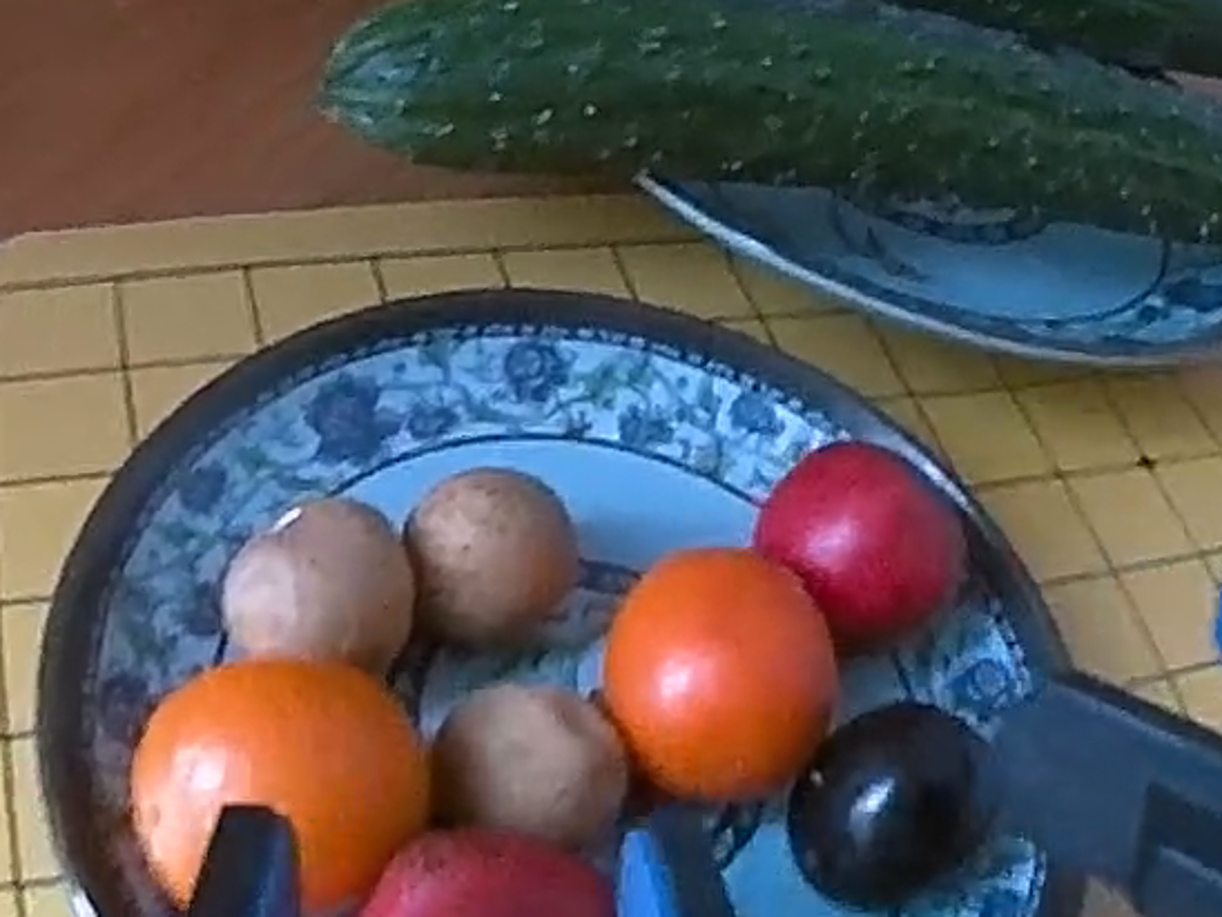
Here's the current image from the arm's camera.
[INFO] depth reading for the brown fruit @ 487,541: 18.5 cm
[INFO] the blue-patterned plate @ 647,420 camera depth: 22.7 cm
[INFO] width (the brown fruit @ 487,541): 2.3 cm
